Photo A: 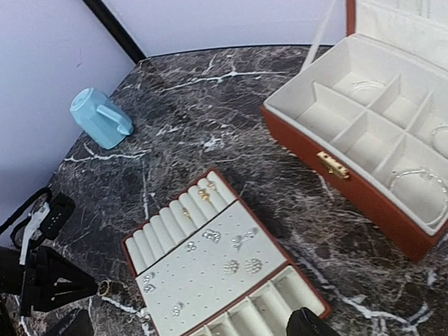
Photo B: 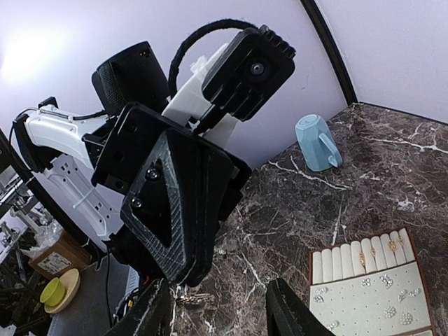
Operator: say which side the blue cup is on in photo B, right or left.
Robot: right
